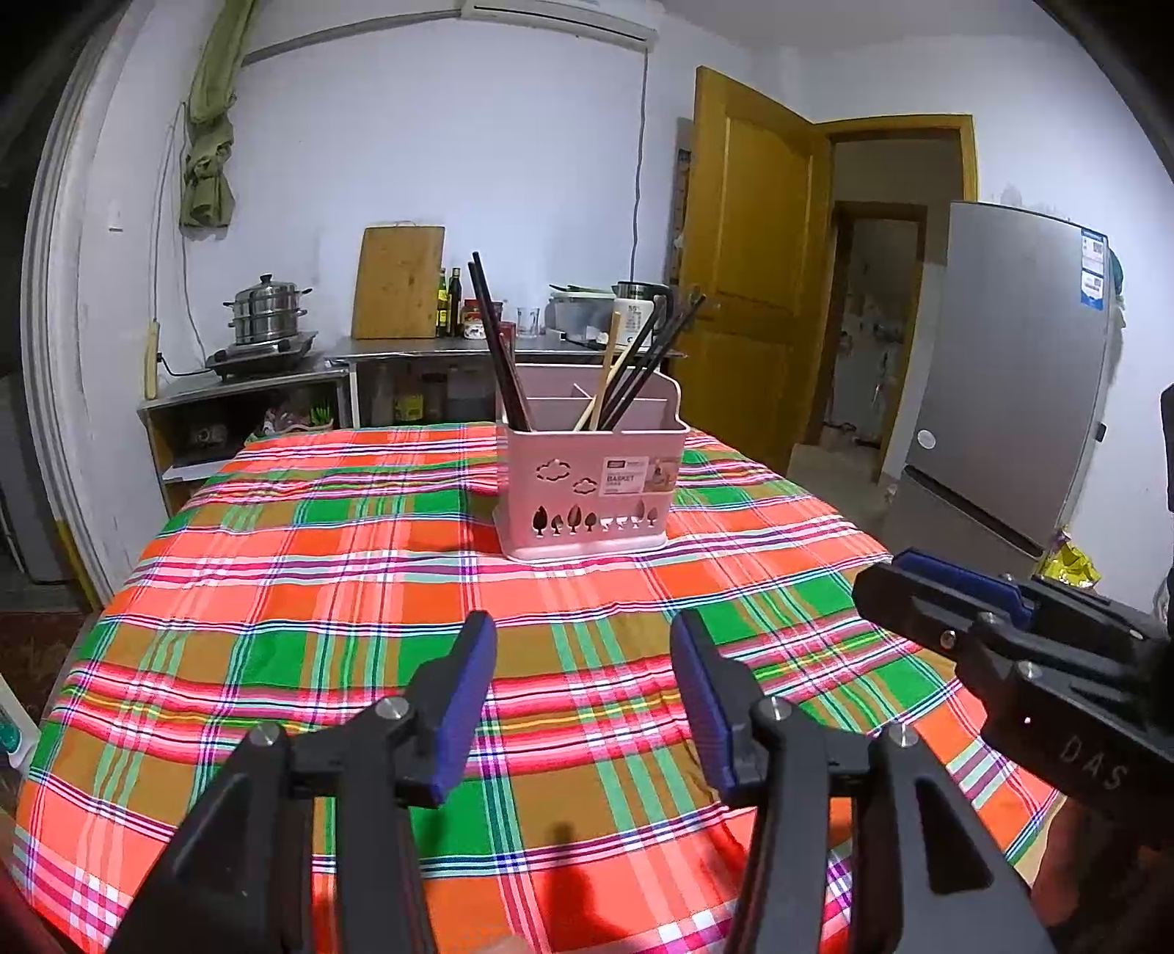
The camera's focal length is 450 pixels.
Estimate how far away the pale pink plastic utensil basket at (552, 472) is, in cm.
36.2
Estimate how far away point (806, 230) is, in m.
1.56
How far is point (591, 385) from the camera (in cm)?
40.1
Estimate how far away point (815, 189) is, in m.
1.48
